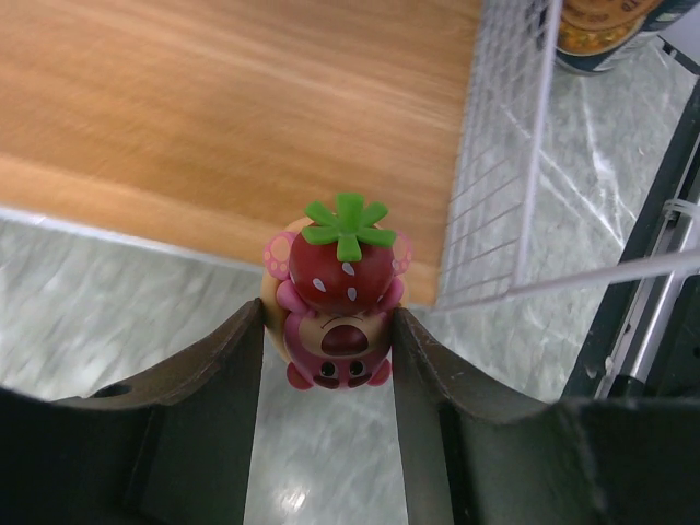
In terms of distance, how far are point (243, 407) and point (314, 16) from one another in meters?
0.202

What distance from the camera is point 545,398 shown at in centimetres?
23.0

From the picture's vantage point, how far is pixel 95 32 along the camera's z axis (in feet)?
0.643

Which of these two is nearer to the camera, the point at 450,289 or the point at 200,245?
the point at 200,245

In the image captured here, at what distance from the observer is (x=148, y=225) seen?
0.188 meters

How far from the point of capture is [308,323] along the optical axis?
0.129 meters

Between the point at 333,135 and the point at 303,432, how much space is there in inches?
5.69

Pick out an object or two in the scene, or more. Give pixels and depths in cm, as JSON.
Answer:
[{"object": "pink bear", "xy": [339, 287], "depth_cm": 11.8}]

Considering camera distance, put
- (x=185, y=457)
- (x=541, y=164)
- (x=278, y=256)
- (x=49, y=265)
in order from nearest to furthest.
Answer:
(x=185, y=457) → (x=278, y=256) → (x=49, y=265) → (x=541, y=164)

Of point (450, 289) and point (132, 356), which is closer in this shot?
point (132, 356)

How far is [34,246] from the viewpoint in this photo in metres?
0.187

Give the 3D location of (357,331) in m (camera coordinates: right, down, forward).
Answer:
(0.003, 0.020, 0.129)

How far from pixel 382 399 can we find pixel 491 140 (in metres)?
0.159

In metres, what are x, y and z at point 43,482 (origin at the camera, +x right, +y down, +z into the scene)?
(-0.032, 0.023, 0.044)

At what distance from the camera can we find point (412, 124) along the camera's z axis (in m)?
0.224

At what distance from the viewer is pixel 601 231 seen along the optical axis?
0.839 ft

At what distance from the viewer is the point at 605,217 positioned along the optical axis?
258 mm

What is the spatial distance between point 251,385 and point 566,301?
19.5 cm
